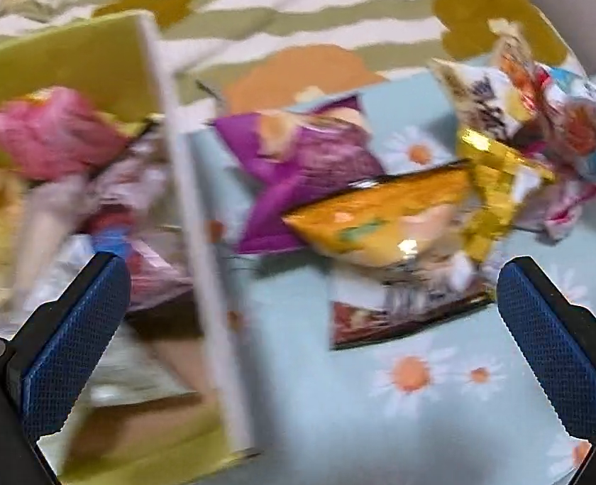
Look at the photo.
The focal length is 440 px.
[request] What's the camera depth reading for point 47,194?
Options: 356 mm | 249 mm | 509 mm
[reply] 249 mm
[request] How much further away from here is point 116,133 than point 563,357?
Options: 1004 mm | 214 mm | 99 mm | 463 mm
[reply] 214 mm
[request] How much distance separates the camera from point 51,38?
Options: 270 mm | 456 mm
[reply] 270 mm
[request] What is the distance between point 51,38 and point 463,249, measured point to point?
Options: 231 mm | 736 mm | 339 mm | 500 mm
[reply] 339 mm
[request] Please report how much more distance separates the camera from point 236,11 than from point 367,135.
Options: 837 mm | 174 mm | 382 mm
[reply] 382 mm
